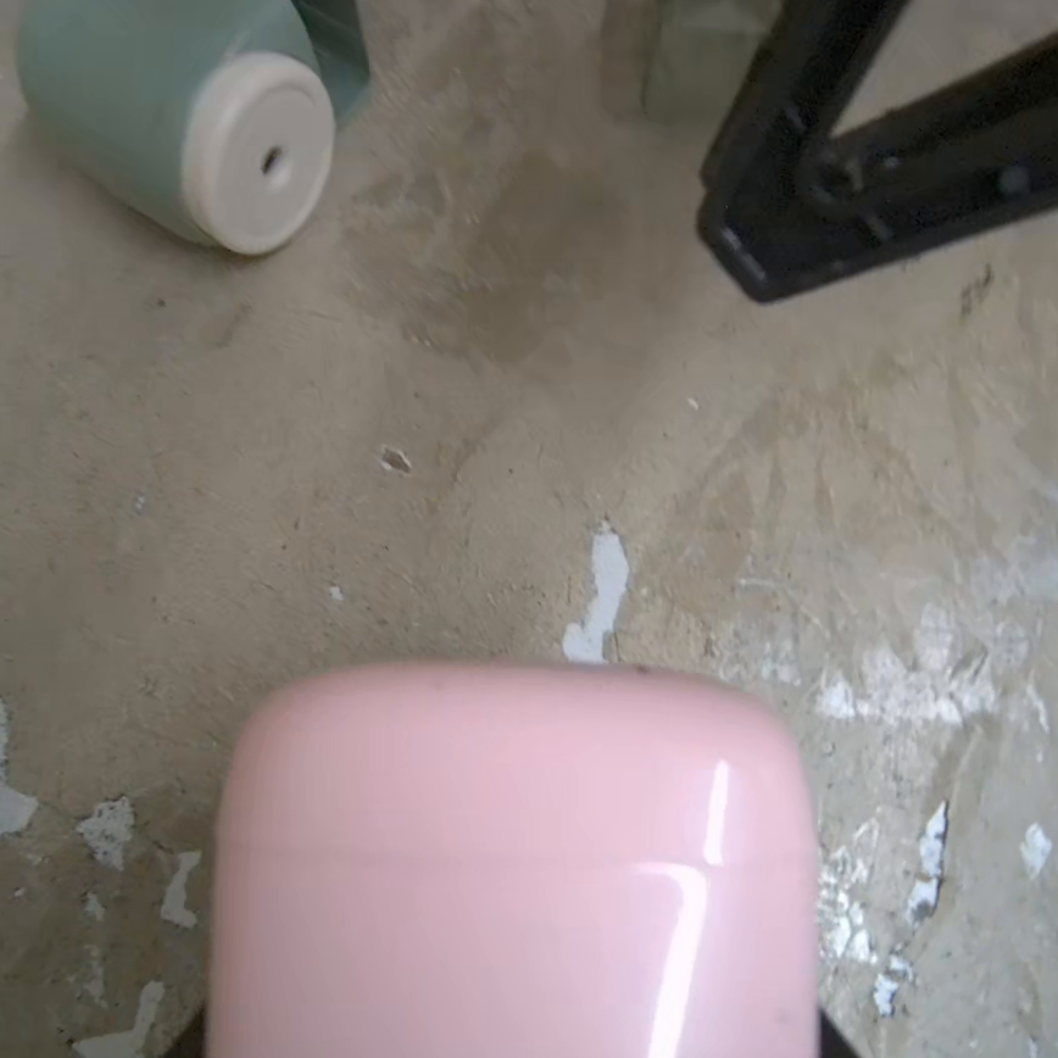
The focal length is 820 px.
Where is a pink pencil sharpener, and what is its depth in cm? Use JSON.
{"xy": [510, 950], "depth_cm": 6.3}
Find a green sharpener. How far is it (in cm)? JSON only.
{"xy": [178, 76], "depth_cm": 19.6}
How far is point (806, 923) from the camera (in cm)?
6.9
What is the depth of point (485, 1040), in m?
0.062
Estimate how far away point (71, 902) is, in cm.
19.2
